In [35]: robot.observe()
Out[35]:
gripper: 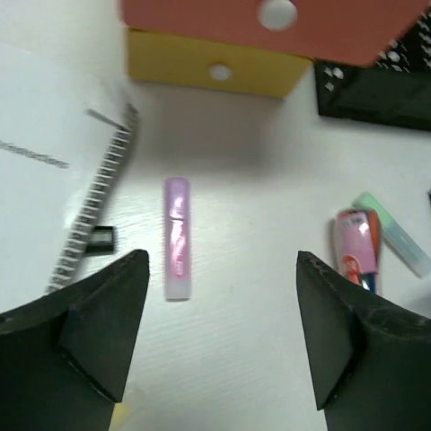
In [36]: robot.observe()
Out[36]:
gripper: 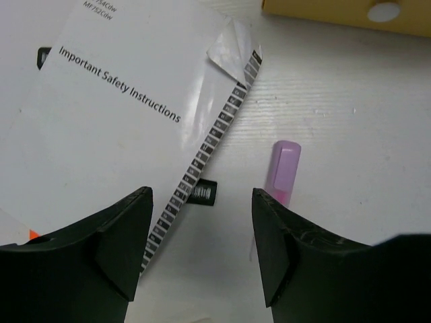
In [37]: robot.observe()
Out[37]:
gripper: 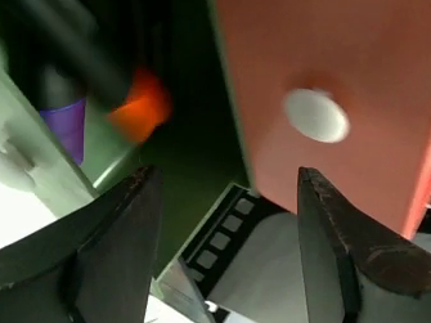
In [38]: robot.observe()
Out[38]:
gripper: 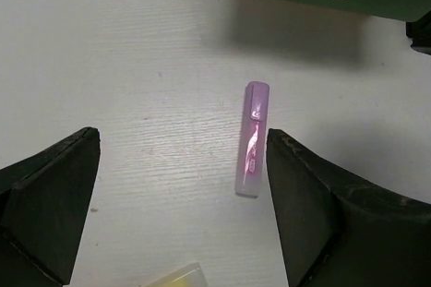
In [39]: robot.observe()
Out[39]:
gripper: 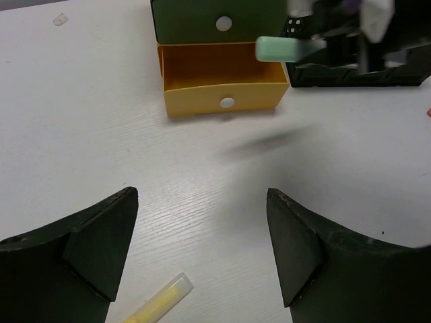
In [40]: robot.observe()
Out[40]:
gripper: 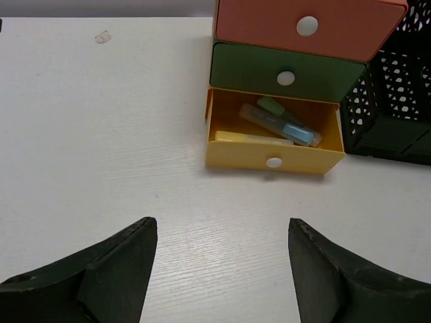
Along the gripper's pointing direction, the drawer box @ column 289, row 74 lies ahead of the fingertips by 27 cm.
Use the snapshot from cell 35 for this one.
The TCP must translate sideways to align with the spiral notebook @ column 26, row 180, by 17 cm left.
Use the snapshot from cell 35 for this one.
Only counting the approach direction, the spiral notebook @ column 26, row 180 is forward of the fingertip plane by 13 cm.
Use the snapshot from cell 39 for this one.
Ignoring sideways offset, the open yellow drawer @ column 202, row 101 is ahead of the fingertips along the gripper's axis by 24 cm.
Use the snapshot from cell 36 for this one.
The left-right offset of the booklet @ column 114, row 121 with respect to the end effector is 8 cm left.
